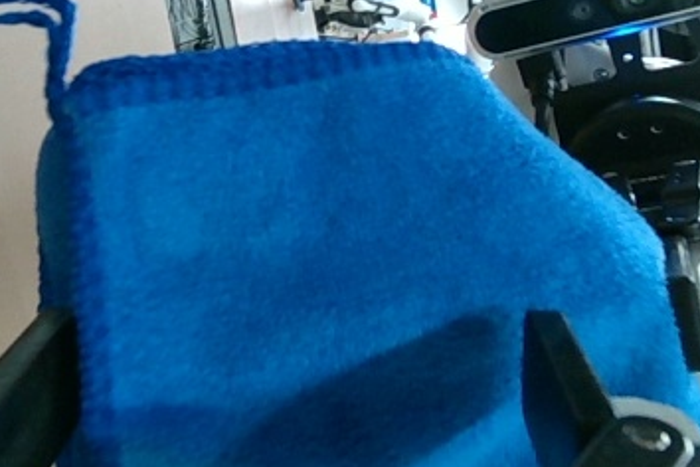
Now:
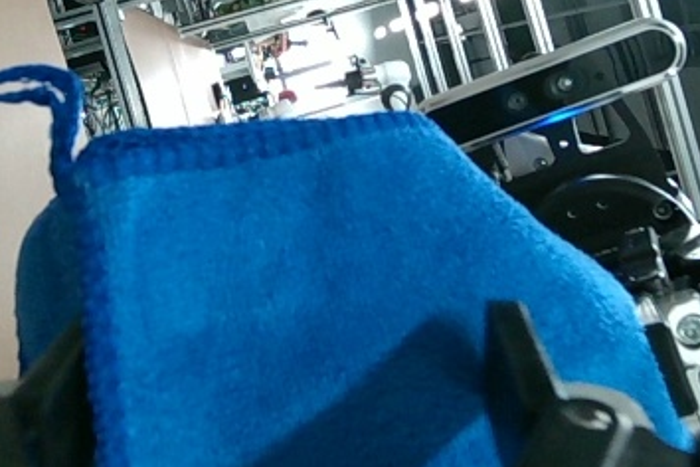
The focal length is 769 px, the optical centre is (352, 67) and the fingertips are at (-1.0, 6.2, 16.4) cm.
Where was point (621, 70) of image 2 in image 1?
out of view
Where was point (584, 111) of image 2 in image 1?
[654, 27]
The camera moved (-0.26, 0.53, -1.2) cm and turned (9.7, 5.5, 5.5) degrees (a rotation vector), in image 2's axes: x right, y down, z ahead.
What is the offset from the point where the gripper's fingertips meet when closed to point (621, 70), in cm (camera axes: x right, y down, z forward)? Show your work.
In image 1: out of view, so can't triangulate
Depth by eye ≈ 26.3 cm
Right of the camera = (x − centre x) × depth ÷ focal length = (621 − 352) × 26.3 ÷ 769 = 9.2 cm
Down from the camera = (y − centre y) × depth ÷ focal length = (70 − 67) × 26.3 ÷ 769 = 0.1 cm
Offset = (right, down, depth) − fingertips = (9.2, 0.1, 26.3) − (-1.0, 6.2, 16.4) = (10.2, -6.1, 9.9) cm
Would closing now pinch that exact spot? no
